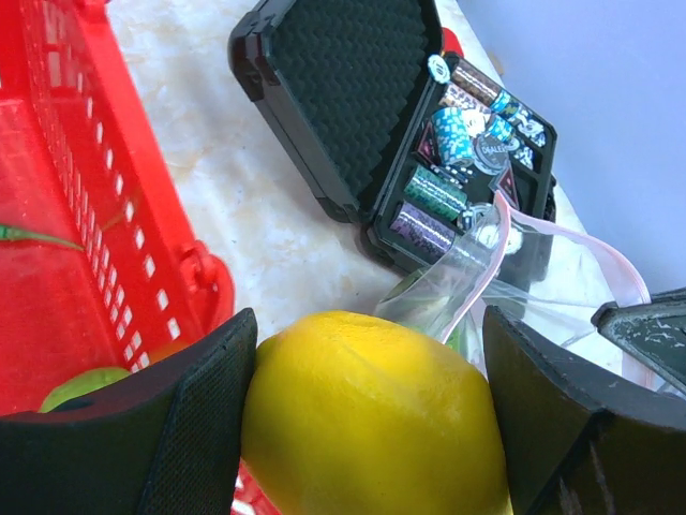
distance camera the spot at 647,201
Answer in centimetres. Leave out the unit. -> 67.3
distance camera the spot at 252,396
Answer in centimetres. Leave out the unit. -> 12.3
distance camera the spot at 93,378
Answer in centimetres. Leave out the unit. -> 34.6
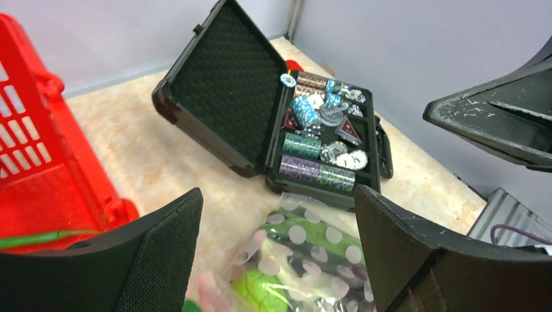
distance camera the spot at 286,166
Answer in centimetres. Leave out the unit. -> 48.8
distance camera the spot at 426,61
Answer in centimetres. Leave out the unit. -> 65.3
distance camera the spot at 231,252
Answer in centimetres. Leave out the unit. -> 44.2
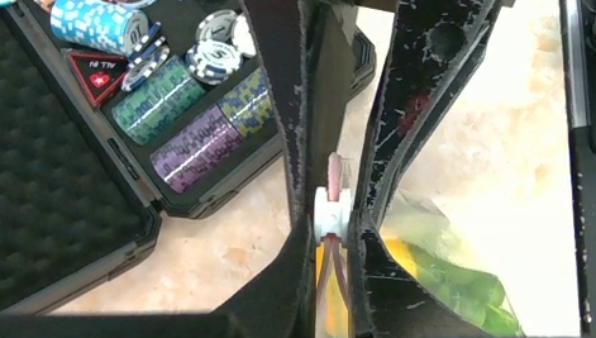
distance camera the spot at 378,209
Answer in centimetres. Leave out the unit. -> 15.4
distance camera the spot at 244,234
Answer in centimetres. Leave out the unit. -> 47.5
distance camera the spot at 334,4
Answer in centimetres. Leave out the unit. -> 13.6
